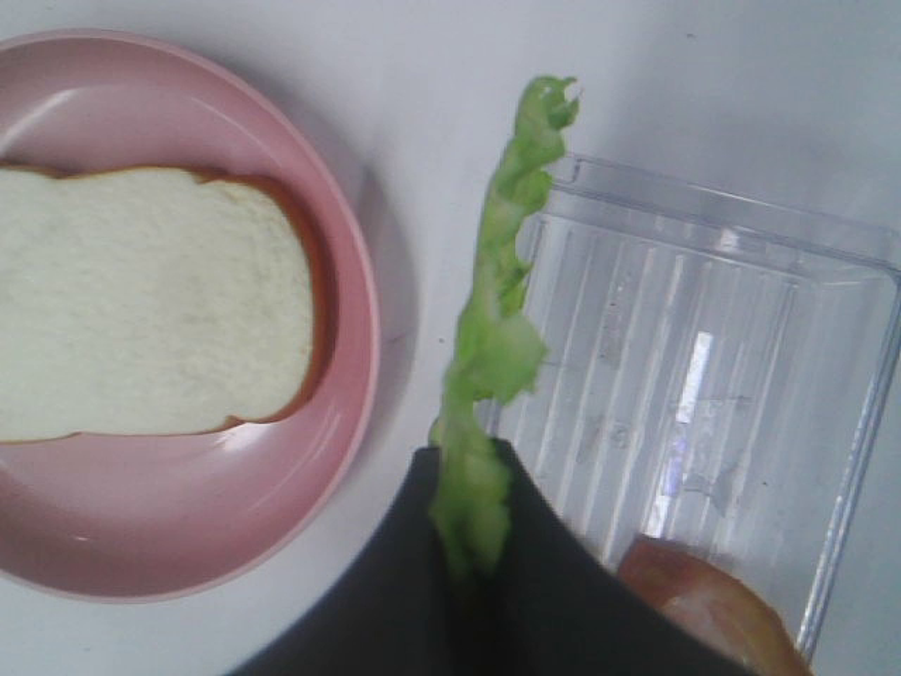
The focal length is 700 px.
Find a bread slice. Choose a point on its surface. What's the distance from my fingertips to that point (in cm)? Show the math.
Where the fingertips would meet: pixel (451, 494), depth ≈ 12.0 cm
Bread slice: pixel (161, 316), depth ≈ 25.8 cm
Forward = object depth - fingertip depth = 25.8 - 12.0 = 13.8 cm
Right of the fingertips ≈ -10.6 cm
Down from the fingertips ≈ -3.0 cm
Distance = √(forward² + right² + down²) = √(13.8² + (-10.6)² + (-3.0)²) = 17.7 cm
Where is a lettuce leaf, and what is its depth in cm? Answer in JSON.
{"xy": [476, 506], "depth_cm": 9.4}
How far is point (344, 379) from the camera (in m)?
0.270
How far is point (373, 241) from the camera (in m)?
0.277
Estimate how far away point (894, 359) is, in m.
0.270
